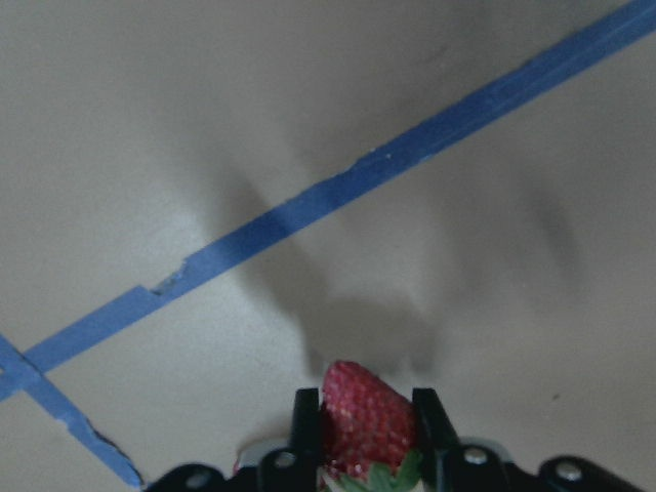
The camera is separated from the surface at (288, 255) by 0.14 metres.
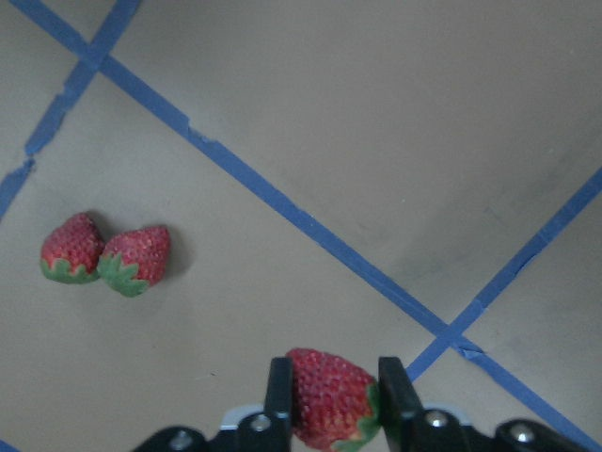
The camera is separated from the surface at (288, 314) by 0.25 metres.
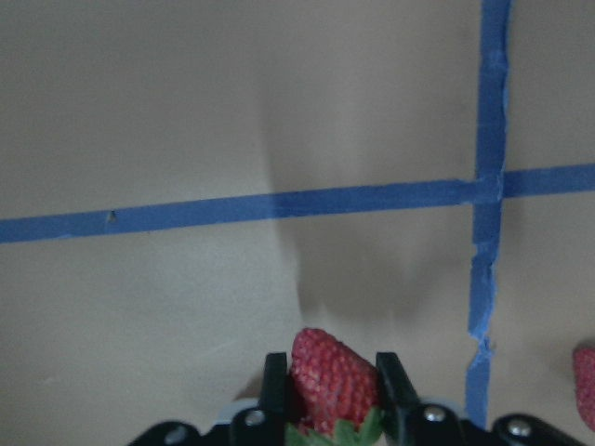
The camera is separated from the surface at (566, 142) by 0.14 metres.
